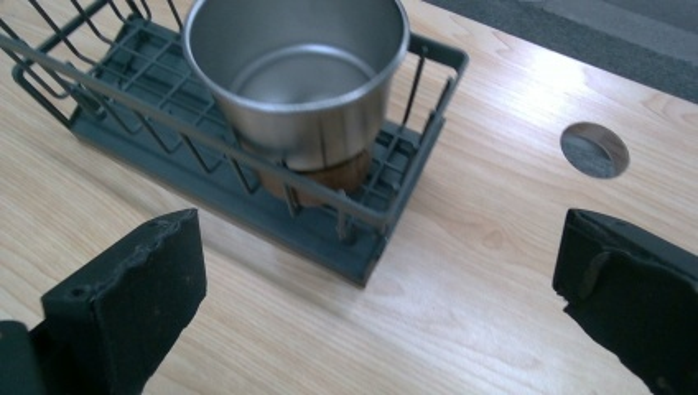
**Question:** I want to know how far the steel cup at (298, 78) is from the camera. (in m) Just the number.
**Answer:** 0.17

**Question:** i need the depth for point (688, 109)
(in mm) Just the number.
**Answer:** 281

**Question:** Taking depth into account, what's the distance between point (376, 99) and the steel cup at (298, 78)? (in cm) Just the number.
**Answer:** 7

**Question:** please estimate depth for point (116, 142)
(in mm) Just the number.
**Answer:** 237

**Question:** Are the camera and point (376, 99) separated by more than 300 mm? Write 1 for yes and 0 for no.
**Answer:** 0

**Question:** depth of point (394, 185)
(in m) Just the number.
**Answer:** 0.21

